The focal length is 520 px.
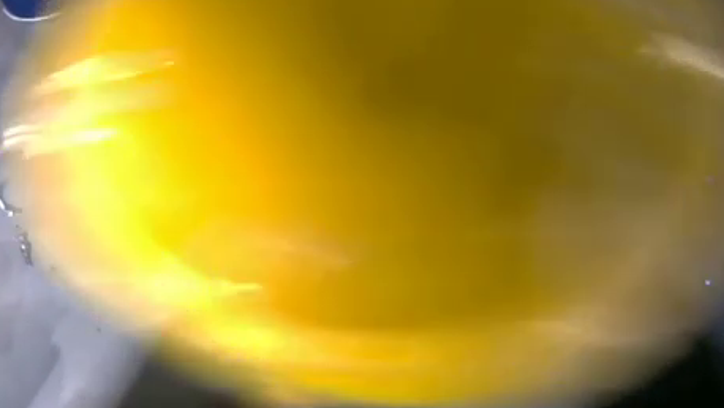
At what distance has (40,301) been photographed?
0.876ft

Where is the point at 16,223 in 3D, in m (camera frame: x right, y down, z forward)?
(-0.195, 0.011, 0.293)

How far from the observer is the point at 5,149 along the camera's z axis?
323mm

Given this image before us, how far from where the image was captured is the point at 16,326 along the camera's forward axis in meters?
0.261

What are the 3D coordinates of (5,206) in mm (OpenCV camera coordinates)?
(-206, 1, 300)

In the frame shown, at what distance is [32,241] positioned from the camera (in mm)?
286

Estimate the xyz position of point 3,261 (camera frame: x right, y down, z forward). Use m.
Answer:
(-0.193, 0.031, 0.280)

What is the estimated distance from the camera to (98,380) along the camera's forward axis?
0.244m

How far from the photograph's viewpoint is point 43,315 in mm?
263

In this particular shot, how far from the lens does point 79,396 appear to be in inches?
9.46

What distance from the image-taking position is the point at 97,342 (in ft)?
0.830

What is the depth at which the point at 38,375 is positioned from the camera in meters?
0.247

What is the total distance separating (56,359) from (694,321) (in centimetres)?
28.7
